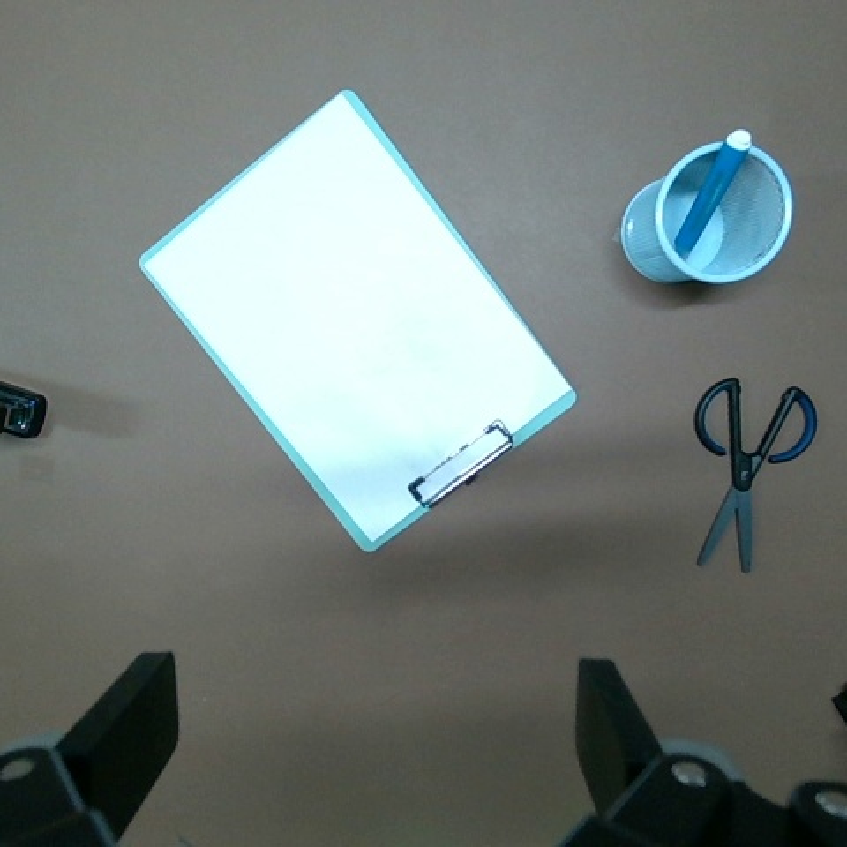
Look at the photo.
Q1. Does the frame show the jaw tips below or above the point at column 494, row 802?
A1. above

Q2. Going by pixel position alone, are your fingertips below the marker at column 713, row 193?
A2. yes

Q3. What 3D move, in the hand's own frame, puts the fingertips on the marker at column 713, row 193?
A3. 8.1 inches to the right, 7.1 inches up and 12.2 inches forward

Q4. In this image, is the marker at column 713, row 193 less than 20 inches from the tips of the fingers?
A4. yes

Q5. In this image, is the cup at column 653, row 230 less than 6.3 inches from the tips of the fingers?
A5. no

